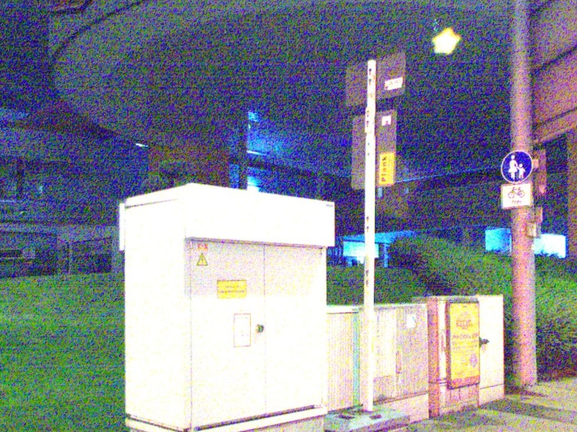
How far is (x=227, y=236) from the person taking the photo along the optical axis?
404cm

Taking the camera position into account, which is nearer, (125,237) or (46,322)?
(125,237)

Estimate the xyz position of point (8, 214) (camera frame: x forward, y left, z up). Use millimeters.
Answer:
(48023, 21420, 86)

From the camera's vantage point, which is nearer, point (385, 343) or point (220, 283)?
point (220, 283)

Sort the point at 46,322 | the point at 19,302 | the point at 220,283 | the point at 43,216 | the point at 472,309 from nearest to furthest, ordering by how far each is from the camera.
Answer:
the point at 220,283
the point at 472,309
the point at 46,322
the point at 19,302
the point at 43,216

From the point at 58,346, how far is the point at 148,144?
44.1 meters

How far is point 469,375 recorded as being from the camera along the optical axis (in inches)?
269

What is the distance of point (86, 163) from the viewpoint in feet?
172

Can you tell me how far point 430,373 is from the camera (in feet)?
21.1

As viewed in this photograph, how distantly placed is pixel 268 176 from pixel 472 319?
196 ft

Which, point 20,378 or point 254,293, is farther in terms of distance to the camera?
point 20,378

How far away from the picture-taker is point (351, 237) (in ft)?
193

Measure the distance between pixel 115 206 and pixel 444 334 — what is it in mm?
49405

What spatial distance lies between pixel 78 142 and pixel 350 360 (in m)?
49.8

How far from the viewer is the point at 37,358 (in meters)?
6.50

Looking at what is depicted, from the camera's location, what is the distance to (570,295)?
1057 centimetres

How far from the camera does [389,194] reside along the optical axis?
167 feet

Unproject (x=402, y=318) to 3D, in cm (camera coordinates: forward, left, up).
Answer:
(605, -107, -94)

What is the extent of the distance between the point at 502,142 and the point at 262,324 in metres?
47.2

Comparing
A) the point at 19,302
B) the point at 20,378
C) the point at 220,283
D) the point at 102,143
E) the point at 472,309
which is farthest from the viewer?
the point at 102,143

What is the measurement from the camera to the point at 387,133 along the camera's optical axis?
210 inches

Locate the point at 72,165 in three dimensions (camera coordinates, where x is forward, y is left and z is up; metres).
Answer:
(57.32, 19.48, 4.34)

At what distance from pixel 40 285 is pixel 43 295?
98 cm
